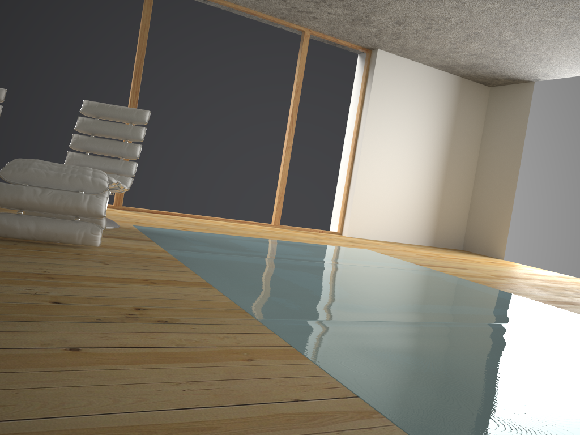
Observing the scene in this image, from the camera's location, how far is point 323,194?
21.2 ft

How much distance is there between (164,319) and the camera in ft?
5.63

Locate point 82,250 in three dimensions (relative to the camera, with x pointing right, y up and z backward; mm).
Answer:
(-1128, -259, -2728)

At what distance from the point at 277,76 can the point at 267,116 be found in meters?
0.49

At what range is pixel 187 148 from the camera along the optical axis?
558cm

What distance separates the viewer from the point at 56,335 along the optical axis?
1.41 m

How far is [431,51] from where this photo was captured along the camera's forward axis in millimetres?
6212

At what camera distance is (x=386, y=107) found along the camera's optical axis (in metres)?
6.59

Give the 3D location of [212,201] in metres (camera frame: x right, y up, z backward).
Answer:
(-0.90, 0.01, -5.77)

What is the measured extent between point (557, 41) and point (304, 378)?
17.0 ft

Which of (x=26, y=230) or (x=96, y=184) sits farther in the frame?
(x=96, y=184)

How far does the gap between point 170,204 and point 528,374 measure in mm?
4403

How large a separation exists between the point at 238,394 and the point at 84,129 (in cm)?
347

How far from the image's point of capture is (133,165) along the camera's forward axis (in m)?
4.07

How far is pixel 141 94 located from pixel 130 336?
423 centimetres

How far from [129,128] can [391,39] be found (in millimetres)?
3418

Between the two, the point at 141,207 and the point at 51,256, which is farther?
the point at 141,207

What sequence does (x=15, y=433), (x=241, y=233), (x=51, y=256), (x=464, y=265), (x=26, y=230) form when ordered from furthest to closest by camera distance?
(x=464, y=265) → (x=241, y=233) → (x=26, y=230) → (x=51, y=256) → (x=15, y=433)

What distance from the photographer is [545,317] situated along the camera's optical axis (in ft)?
9.64

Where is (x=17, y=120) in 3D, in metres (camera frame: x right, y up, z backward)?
(-2.60, 0.78, -4.79)

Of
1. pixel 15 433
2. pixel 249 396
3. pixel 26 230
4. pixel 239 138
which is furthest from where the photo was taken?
pixel 239 138

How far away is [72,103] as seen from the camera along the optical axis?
499cm

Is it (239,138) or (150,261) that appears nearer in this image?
(150,261)
